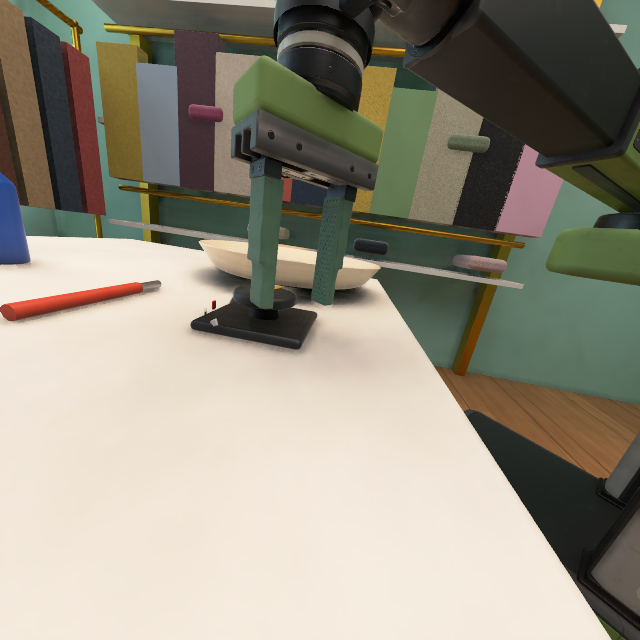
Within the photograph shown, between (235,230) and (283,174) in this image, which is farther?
(235,230)

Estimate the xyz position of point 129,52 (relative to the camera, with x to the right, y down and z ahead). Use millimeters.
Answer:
(-1096, -1538, 1428)

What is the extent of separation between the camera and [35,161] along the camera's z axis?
127.9cm

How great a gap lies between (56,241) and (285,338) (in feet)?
2.414

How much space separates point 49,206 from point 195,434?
6.636ft

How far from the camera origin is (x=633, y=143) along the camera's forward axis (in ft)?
1.075

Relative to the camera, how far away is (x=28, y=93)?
3.968ft

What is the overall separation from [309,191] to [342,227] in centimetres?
146.4

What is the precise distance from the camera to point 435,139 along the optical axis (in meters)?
1.350

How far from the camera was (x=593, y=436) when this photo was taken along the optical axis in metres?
1.459

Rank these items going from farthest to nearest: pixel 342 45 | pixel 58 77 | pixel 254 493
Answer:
pixel 58 77
pixel 342 45
pixel 254 493

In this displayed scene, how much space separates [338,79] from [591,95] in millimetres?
315

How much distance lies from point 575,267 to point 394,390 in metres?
0.561

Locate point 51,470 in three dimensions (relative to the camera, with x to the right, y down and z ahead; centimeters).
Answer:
(-9.9, 5.5, 9.1)

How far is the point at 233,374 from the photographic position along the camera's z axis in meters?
0.168

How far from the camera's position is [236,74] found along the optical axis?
1388mm

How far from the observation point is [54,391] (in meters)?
0.129

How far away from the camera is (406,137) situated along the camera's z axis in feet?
4.479

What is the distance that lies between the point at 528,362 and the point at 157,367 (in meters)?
2.539

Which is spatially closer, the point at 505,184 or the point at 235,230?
the point at 505,184

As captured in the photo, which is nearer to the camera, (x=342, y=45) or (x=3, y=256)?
(x=342, y=45)

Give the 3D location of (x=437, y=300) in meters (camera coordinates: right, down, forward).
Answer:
(0.912, -0.151, 1.927)

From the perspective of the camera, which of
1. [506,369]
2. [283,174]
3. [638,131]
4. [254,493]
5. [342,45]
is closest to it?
[254,493]
